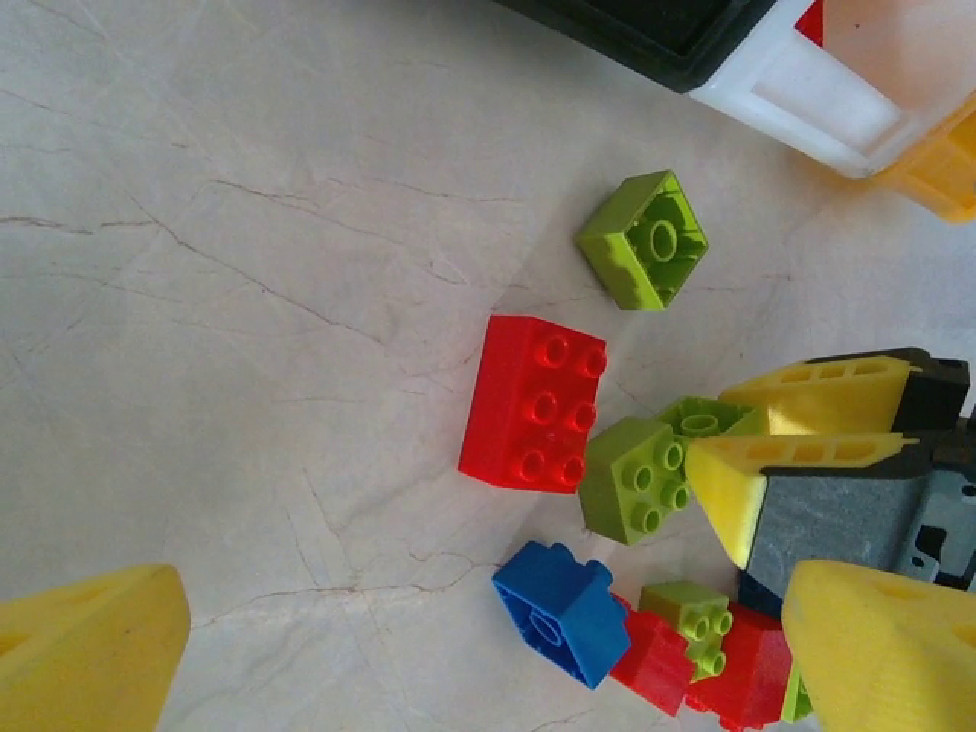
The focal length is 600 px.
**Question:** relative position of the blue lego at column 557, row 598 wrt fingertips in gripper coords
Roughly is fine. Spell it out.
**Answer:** right by two centimetres / down by six centimetres / forward by six centimetres

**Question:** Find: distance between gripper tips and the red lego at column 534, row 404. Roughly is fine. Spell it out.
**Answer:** eight centimetres

